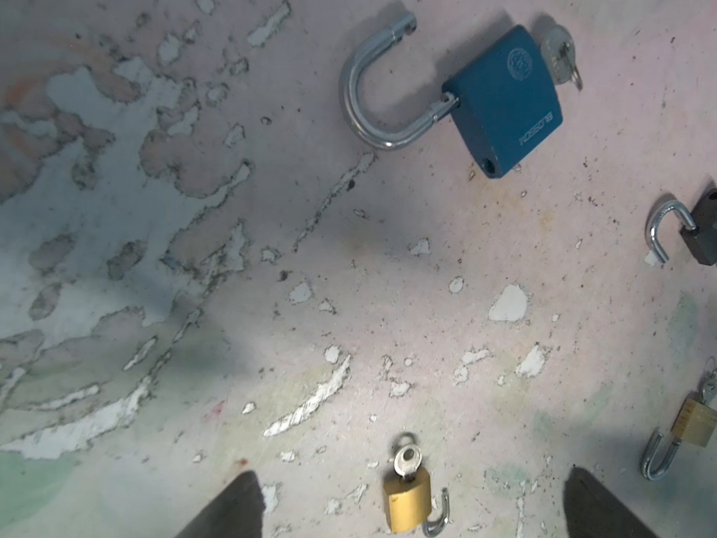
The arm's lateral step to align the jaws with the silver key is 62 mm to the right.
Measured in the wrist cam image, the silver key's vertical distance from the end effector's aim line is 101 mm up.
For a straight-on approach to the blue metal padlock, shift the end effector 36 mm to the right and 83 mm up.
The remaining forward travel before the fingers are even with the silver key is 107 mm.
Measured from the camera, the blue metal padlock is 127 mm away.
